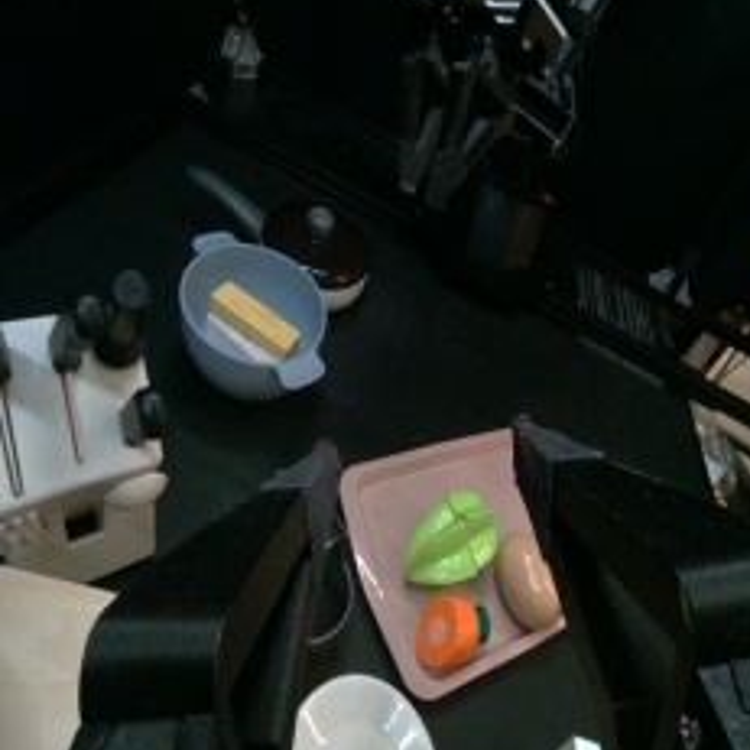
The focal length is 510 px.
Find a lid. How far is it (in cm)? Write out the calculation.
Position in the image: (332, 251)
Endpoints: (278, 210), (363, 275)
Span in the image = sqrt((363 - 278)^2 + (275 - 210)^2) = 107 px
Actual span ≈ 10.1 cm
Distance = focal length * actual span / span in the image = 510 * 10.1 / 107 = 48.1 cm
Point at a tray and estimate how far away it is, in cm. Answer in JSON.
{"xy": [384, 498], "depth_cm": 38.5}
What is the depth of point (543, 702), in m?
0.34
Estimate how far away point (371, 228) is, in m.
0.58
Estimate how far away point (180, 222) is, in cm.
48.8
